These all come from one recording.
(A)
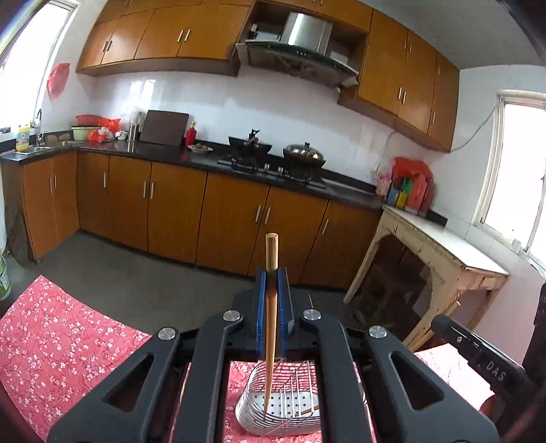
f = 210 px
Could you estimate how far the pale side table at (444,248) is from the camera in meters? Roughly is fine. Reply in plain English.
Close to 0.7 meters.
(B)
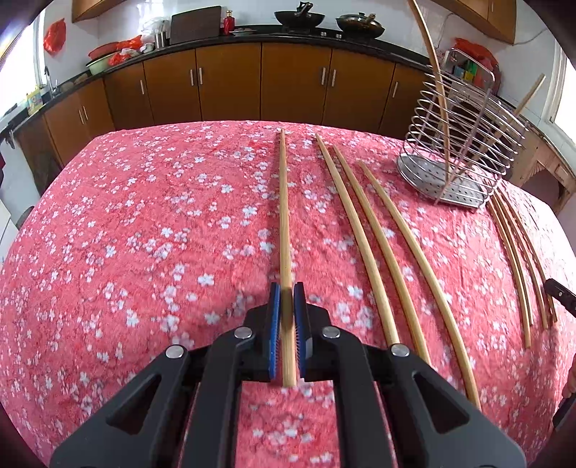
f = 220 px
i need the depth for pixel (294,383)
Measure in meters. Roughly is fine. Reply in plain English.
0.1 meters from the camera.
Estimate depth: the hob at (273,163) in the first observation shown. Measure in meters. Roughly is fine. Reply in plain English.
About 1.5 meters from the camera.
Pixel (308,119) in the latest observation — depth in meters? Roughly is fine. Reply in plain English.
1.2 meters, roughly.
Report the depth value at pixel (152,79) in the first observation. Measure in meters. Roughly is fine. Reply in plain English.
Its depth is about 1.4 meters.
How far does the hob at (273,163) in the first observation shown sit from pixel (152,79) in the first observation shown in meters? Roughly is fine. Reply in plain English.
It comes to 1.4 meters.
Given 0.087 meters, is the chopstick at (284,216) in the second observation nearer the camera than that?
No
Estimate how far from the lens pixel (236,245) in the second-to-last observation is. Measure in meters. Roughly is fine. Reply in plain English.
The camera is 1.3 meters from pixel (236,245) in the second-to-last observation.
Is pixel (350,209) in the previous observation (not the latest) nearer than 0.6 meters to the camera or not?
No
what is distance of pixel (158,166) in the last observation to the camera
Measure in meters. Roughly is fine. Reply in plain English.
Roughly 0.2 meters from the viewpoint.
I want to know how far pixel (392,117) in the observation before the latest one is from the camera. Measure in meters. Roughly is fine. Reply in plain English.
I'd estimate 1.3 meters.
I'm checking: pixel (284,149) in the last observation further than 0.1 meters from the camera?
Yes
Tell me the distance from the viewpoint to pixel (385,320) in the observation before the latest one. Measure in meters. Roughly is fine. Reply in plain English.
Pixel (385,320) in the observation before the latest one sits about 1.1 meters away.
